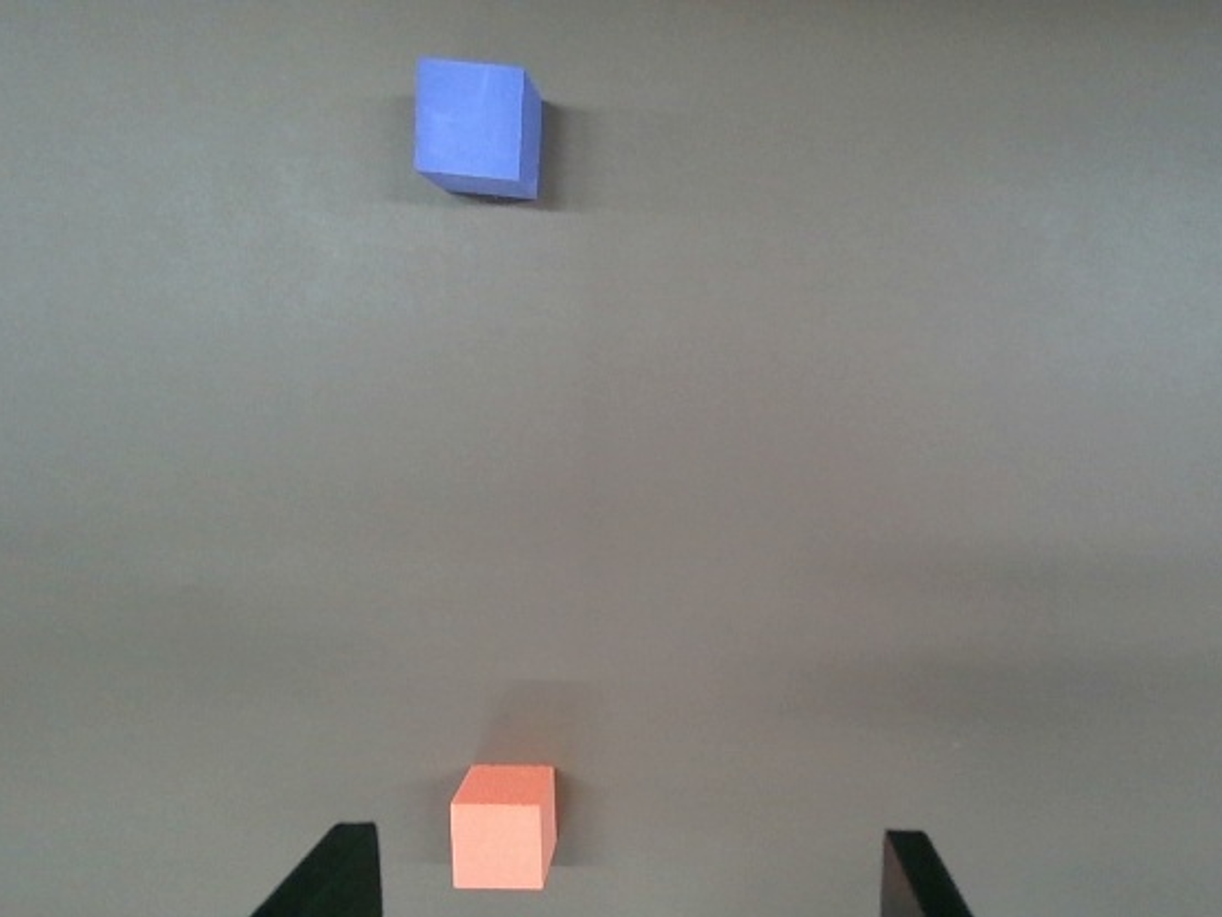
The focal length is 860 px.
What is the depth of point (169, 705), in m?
0.606
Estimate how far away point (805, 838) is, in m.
0.632
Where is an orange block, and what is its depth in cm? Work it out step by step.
Position in the image: (504, 827)
Edge pixels: (503, 765), (503, 889)
Span in the image = 889 - 765 = 124 px
True span: about 8.3 cm
Distance = focal length * true span / span in the image = 860 * 8.3 / 124 = 57.6 cm
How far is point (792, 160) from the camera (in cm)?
53.7
